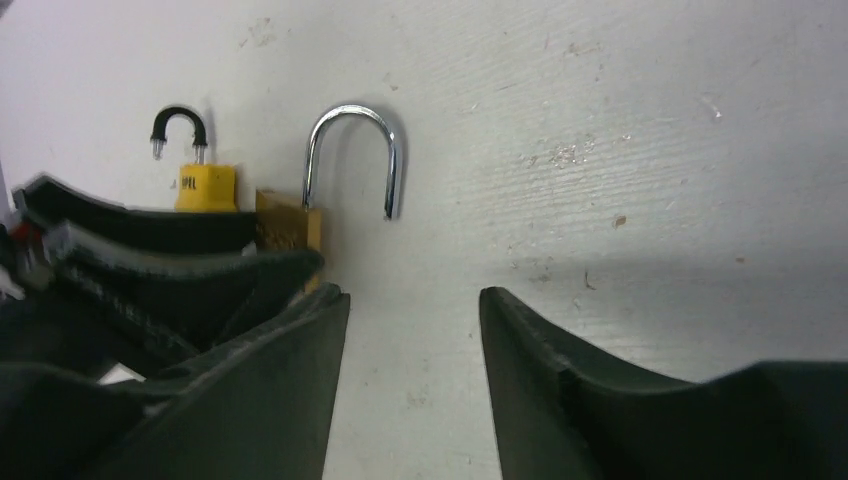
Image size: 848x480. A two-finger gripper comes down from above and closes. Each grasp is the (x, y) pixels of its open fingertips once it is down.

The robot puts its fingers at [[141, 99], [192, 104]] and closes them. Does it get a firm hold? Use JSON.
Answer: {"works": false, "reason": "slips"}

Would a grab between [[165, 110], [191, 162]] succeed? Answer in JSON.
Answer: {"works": true}

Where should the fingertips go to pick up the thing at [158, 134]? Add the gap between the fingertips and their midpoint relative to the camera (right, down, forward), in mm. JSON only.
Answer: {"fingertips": [[175, 88], [181, 168]], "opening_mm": 62, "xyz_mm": [-191, -87, 340]}

